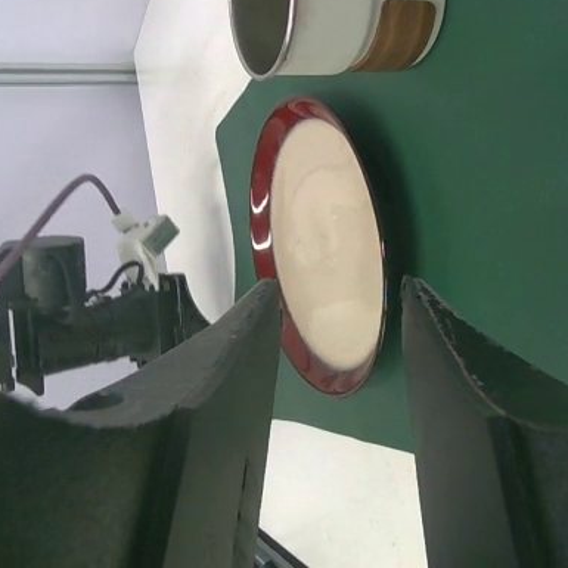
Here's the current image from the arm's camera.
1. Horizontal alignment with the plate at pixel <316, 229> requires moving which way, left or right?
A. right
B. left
B
